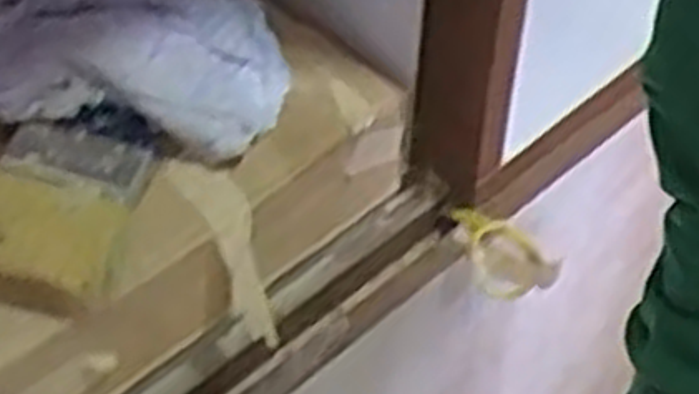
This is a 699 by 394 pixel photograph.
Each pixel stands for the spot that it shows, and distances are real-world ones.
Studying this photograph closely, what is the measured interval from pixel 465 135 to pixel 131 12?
0.634 feet

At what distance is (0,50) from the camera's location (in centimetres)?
61.7

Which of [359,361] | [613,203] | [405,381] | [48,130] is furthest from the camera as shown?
[613,203]

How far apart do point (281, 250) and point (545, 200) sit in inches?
7.69

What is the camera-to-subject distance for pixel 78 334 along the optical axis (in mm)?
561

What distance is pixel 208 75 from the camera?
0.62m

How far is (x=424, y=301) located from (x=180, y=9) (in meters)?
0.22

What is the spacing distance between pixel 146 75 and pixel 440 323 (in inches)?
9.87

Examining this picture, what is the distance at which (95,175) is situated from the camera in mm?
583

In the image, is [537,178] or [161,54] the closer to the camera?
[161,54]

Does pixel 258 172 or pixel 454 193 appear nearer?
pixel 258 172

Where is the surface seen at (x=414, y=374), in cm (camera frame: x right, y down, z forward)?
(4.1, 11.2, 76.9)

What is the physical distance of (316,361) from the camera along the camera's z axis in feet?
2.17

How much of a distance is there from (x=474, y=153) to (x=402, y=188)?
4.8 centimetres

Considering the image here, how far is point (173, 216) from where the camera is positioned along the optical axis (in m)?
0.60

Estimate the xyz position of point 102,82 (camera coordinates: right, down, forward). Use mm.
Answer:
(-121, -56, 601)

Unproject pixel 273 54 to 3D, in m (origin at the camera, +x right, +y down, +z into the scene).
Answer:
(-0.041, -0.076, 0.654)

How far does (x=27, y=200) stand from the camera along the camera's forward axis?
0.56m

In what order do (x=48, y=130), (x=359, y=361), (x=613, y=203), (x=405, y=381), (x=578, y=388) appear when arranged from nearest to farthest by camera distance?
(x=48, y=130), (x=359, y=361), (x=405, y=381), (x=613, y=203), (x=578, y=388)

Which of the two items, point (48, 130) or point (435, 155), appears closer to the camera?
point (48, 130)

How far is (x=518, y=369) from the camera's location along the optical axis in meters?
0.92

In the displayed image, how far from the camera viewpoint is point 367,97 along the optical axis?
2.128 ft

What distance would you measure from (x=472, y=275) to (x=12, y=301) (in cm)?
28.5
